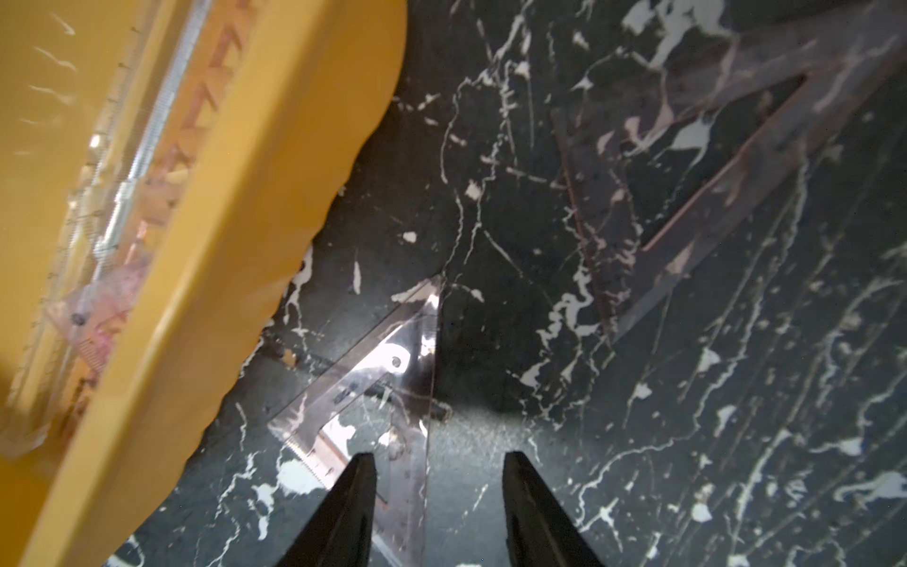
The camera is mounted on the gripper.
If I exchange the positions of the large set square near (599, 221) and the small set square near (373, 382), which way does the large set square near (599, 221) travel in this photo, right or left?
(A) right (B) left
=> B
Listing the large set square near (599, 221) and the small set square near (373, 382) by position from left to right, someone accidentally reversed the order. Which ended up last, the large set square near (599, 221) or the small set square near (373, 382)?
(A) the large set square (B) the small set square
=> B
